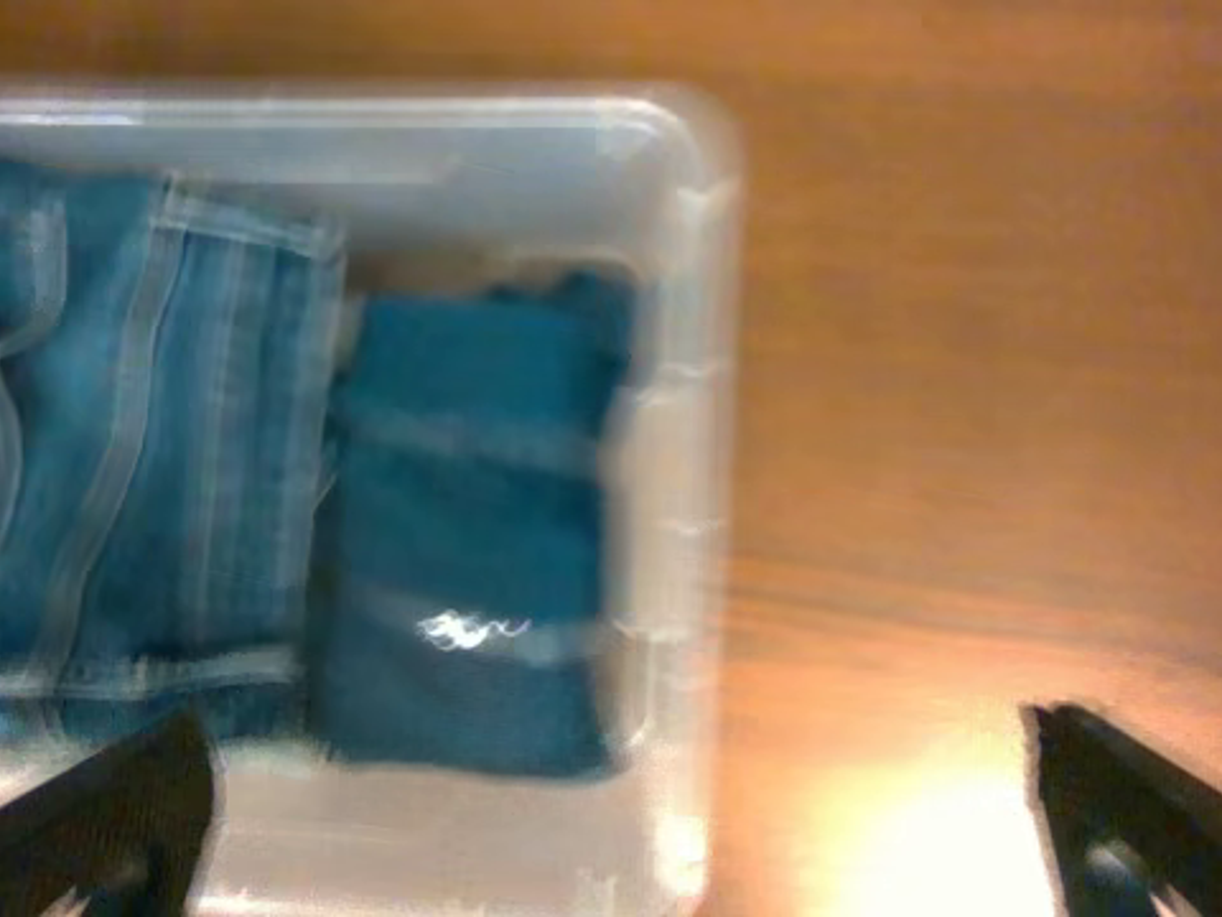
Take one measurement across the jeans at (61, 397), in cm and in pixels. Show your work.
Physical span ≈ 21.0 cm
Edges: (61, 174), (61, 734)
Apparent span = 734 − 174 = 560 px
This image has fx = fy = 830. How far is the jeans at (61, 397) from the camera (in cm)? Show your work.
Depth = focal length × physical span ÷ apparent span = 830 × 21.0 ÷ 560 = 31.1 cm
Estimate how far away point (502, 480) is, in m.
0.353
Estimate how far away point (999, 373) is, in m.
0.395
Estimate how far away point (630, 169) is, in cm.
31.6
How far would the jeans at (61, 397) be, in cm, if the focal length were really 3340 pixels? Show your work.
Depth = focal length × physical span ÷ apparent span = 3340 × 21.0 ÷ 560 = 125.2 cm
